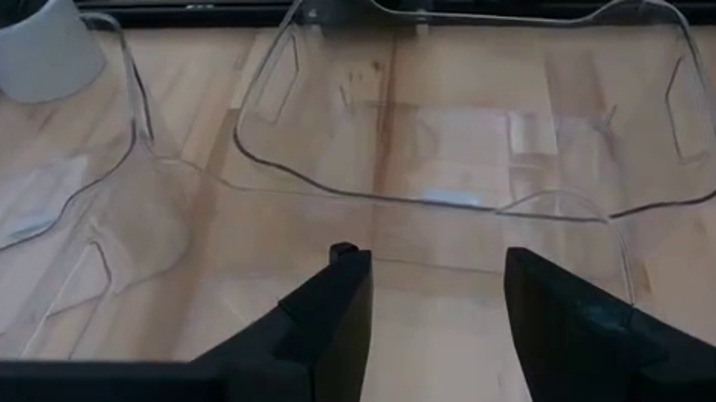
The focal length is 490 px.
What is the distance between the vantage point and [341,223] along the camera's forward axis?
0.35 m

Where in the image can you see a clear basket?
[477, 110]

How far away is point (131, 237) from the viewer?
0.37 m

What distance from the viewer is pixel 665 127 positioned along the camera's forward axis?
0.37 metres

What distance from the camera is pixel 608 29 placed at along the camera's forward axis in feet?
1.46

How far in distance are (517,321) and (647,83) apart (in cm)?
39.2

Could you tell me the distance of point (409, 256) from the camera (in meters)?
0.33

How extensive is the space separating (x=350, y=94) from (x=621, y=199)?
0.780ft

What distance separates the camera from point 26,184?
0.41 m

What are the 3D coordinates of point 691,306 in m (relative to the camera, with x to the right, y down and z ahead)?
(0.208, 0.066, 0.286)

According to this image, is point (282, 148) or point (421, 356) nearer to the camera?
point (421, 356)

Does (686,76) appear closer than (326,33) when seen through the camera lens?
Yes

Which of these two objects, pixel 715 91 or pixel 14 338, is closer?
pixel 14 338

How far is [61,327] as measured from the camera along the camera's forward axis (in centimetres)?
33.6

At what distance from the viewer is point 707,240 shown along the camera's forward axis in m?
0.31

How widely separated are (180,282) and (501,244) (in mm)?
220

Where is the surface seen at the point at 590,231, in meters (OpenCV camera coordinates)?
(0.161, 0.021, 0.325)

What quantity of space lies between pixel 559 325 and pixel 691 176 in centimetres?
34.0
